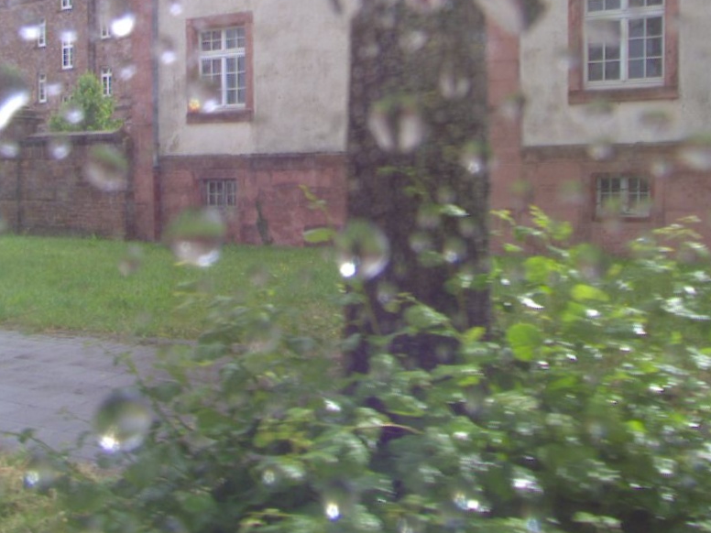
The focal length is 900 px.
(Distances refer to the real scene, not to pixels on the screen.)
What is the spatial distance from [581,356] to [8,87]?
63.7 m

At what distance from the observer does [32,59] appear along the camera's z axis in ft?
201

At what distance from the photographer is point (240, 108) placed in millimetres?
17380

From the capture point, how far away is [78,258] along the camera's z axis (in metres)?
12.7

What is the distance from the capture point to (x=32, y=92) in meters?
61.6

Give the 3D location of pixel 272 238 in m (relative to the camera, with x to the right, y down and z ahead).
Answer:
(-1.59, -0.51, 17.02)

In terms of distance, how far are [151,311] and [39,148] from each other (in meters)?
12.5

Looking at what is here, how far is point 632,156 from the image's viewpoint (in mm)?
14037

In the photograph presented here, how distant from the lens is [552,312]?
309 cm

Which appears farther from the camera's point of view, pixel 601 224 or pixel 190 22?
pixel 190 22

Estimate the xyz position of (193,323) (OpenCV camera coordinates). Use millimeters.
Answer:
(-1436, 484, 7877)

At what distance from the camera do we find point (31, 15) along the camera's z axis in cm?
6098

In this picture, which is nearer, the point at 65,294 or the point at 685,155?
the point at 65,294

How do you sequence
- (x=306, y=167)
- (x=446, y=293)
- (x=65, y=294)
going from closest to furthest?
(x=446, y=293) < (x=65, y=294) < (x=306, y=167)

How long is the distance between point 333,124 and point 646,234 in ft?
18.5

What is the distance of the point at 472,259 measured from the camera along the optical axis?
8.04ft

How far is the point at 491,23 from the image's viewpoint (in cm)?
243

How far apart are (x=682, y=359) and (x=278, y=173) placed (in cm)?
1134

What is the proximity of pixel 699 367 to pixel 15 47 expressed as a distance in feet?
211

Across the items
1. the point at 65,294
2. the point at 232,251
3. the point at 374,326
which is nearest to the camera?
the point at 374,326

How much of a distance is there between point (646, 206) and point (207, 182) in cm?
820

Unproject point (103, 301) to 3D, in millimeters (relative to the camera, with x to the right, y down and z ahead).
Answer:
(-2511, 343, 8755)

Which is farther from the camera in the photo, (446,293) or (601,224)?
(601,224)
